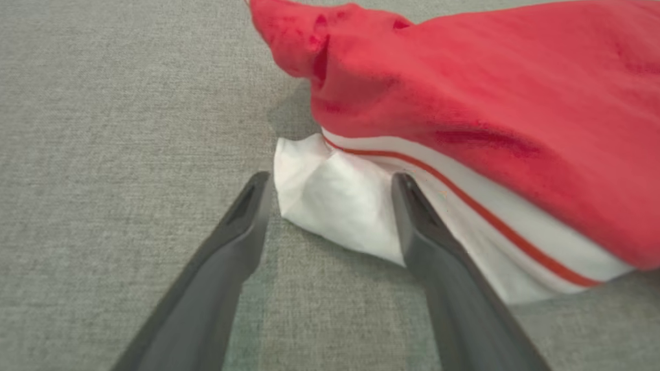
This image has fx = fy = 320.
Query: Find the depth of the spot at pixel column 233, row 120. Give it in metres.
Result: Around 0.14 metres.
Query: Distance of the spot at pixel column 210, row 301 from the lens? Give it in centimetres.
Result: Around 7 centimetres.
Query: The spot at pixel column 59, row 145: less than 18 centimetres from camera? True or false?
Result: True.
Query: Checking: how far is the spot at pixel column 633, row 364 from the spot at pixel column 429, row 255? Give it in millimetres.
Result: Around 91 millimetres.
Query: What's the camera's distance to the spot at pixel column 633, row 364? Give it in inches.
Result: Around 4 inches.
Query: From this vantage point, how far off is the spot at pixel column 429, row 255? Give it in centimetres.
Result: Around 8 centimetres.
